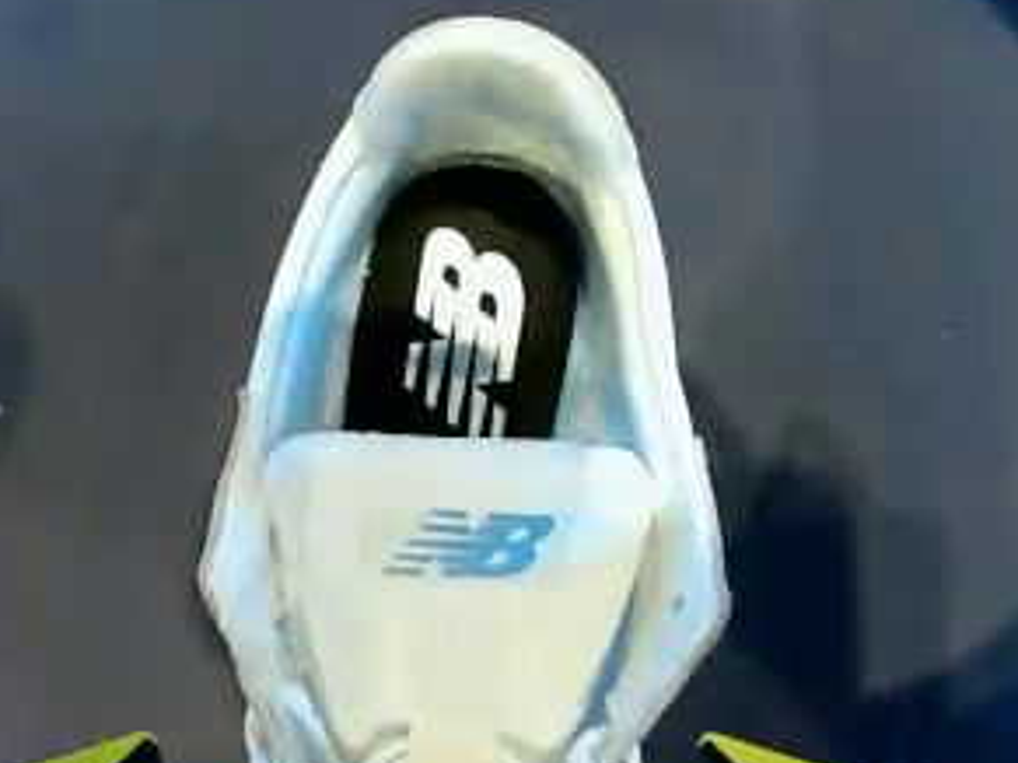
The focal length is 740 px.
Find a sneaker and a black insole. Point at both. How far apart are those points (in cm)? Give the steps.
Sneaker: pixel (456, 666), depth ≈ 13.6 cm
Black insole: pixel (470, 330), depth ≈ 19.3 cm
Gap in the image plane ≈ 7.4 cm
Depth gap = 19.3 − 13.6 = 5.7 cm
Total distance = √(gap in the image plane² + depth gap²) = √(7.4² + 5.7²) = 9.3 cm
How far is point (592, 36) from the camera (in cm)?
23.5
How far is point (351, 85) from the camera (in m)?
0.24
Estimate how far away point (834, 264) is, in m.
0.23
